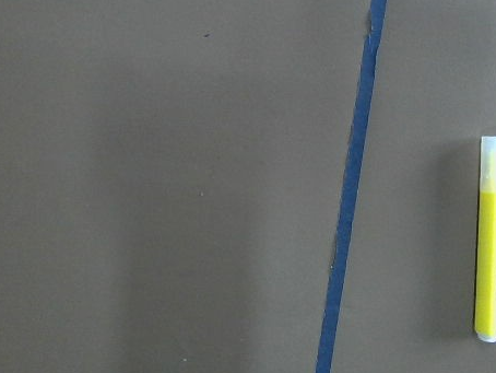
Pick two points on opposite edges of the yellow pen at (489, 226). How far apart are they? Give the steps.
Real size ≈ 13.4 cm
Endpoints: (486, 341), (493, 137)
Size in pixels = √((493 - 486)² + (341 - 137)²) = 204 px
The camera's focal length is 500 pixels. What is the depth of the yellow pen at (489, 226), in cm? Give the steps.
Depth = focal length · real size / size in pixels = 500 · 13.4 / 204 = 32.8 cm
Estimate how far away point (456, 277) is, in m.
0.338
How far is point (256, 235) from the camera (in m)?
0.340
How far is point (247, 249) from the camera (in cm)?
34.1
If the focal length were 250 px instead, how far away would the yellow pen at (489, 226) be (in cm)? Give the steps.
Depth = focal length · real size / size in pixels = 250 · 13.4 / 204 = 16.4 cm
